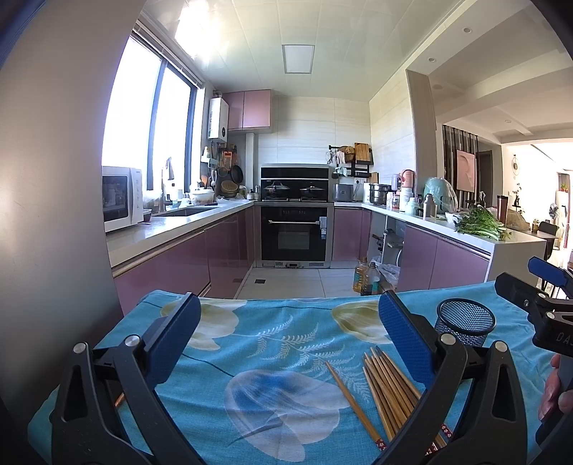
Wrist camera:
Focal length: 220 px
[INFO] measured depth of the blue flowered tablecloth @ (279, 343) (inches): 11.7
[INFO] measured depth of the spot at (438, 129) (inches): 104.1
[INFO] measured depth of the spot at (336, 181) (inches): 111.9
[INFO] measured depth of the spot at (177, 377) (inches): 8.2
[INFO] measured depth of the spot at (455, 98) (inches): 71.6
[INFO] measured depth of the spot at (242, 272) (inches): 82.9
